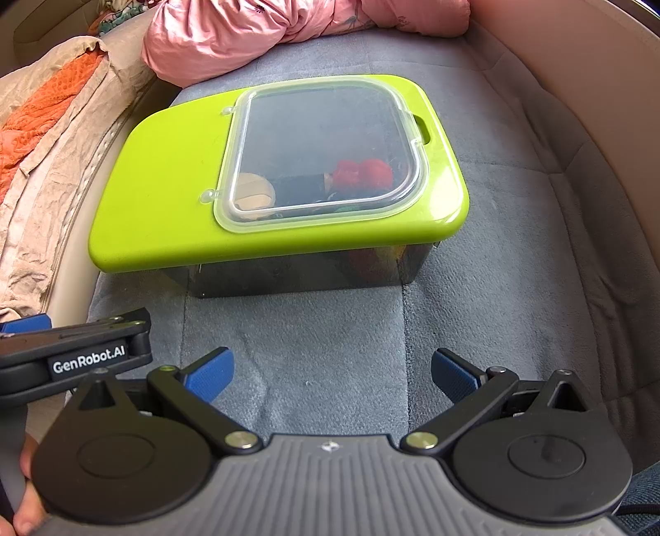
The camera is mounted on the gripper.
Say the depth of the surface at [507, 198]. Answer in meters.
Close to 0.381 m.

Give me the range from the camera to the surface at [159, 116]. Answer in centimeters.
I'd say 31.2 cm.

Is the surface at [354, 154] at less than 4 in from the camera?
No.

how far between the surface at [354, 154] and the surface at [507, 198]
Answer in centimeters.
The distance is about 26.5 cm.

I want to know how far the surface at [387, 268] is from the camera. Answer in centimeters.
Approximately 33.0 cm.

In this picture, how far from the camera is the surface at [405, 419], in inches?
Its depth is about 11.6 in.

